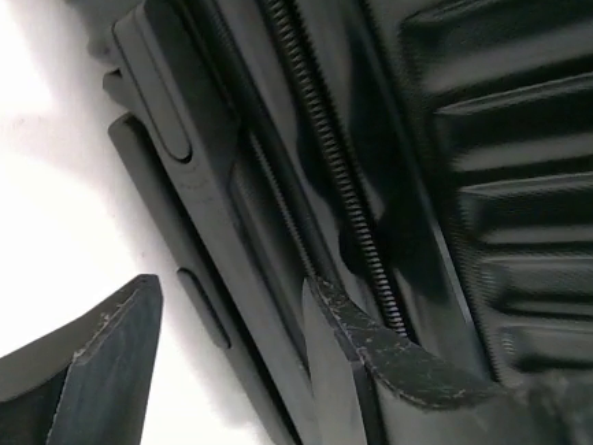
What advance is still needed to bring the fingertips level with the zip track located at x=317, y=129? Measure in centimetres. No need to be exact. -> 2
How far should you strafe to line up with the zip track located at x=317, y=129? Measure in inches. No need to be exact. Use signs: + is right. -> +1
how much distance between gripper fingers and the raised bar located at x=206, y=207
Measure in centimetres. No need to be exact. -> 3
